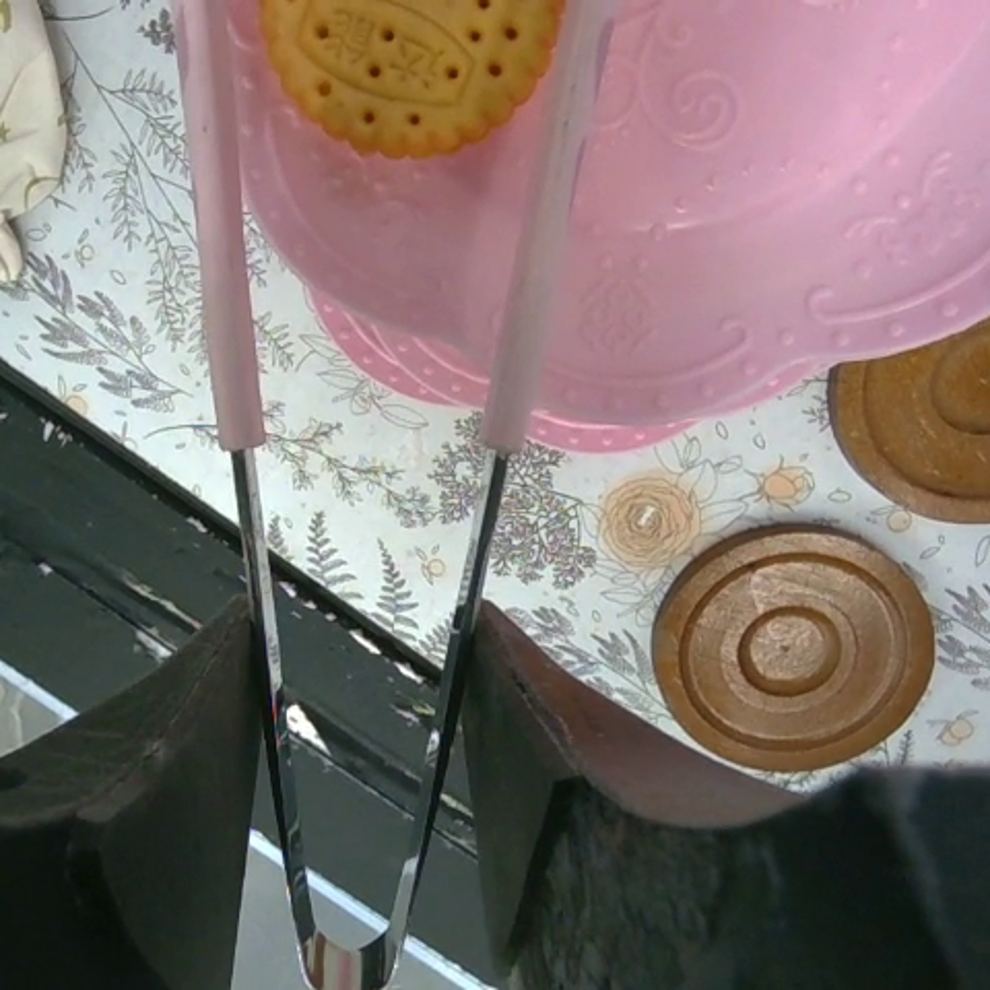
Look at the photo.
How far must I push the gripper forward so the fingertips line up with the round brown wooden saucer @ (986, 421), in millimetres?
157 millimetres

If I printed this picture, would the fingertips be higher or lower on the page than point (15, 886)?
higher

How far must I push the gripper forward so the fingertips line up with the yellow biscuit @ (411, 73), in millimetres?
58 millimetres

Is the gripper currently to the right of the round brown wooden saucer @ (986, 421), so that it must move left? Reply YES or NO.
NO

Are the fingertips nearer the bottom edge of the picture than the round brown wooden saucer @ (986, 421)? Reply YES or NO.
YES

